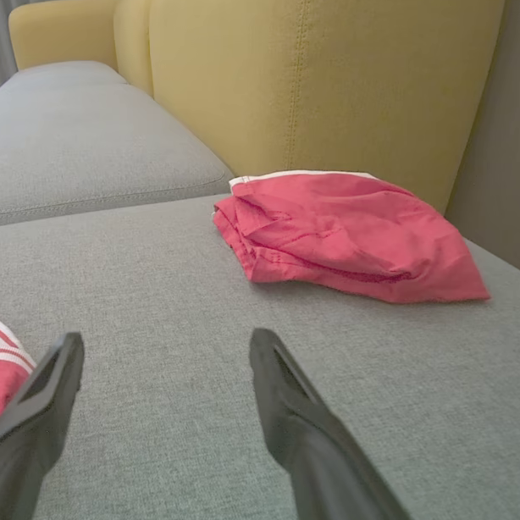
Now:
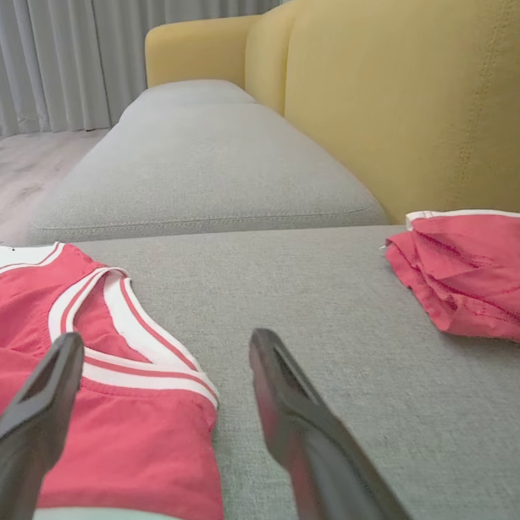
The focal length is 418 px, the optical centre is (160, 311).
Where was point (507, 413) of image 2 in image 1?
[296, 342]
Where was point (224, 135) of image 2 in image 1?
[88, 116]
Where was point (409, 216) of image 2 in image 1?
[231, 182]
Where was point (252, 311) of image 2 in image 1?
[89, 285]
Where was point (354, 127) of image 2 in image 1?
[208, 103]
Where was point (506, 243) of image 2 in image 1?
[301, 198]
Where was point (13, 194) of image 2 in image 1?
out of view
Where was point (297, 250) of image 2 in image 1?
[141, 223]
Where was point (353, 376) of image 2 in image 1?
[172, 330]
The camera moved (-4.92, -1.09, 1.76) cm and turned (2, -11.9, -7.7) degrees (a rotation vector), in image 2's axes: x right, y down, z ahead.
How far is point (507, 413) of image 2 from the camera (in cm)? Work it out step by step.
Same point in image 1: (296, 342)
Lens distortion: too large to triangulate
Estimated depth ≈ 20.2 cm
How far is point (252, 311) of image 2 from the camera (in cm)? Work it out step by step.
Same point in image 1: (89, 285)
Lens distortion: small
With the camera's turn undone = (89, 285) rotated by (-2, 11.9, 7.7) degrees = (179, 297)
Parallax in x = 179 - 252 = -73 px
Pixels from centre = 179 - 160 = 19 px
Depth = (focal length · move right - pixels from centre · move ahead) / parallax = (418 · (-4.92) - 19 · 1.76) / (-73) = (-2056.56 - 33.44) / (-73) = -2090 / (-73) = 28.6 cm
